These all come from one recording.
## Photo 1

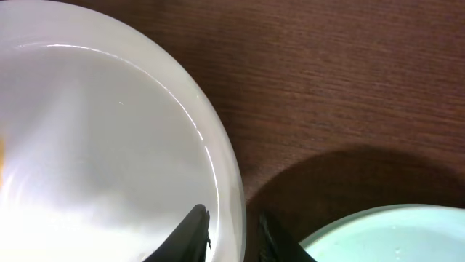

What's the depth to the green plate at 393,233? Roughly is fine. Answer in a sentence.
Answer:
Seen from the camera, the green plate at 393,233 lies at a depth of 0.12 m.
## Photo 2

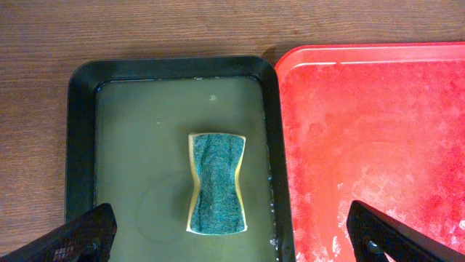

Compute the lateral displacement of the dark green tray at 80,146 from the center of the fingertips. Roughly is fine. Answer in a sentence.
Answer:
Measured left/right from the fingertips, the dark green tray at 80,146 sits 0.14 m left.
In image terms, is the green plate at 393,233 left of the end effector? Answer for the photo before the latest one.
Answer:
No
